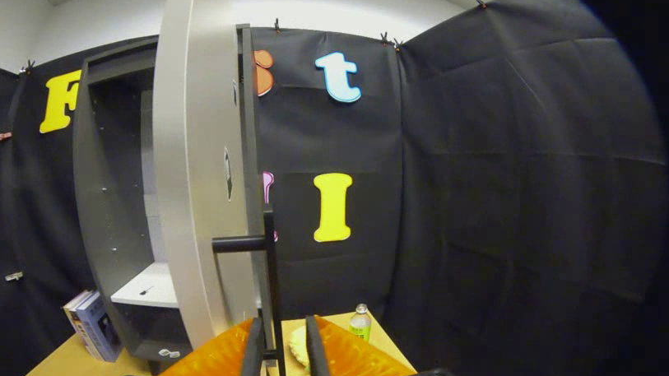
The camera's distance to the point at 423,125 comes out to 1.27 m.
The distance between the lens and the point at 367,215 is 1.27 m.
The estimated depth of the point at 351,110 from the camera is 1.24 m.
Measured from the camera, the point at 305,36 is 1.17 m away.
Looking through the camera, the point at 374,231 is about 1.28 m away.
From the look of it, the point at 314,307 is 1.19 m from the camera.
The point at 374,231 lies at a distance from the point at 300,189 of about 0.43 m.
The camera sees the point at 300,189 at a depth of 1.15 m.
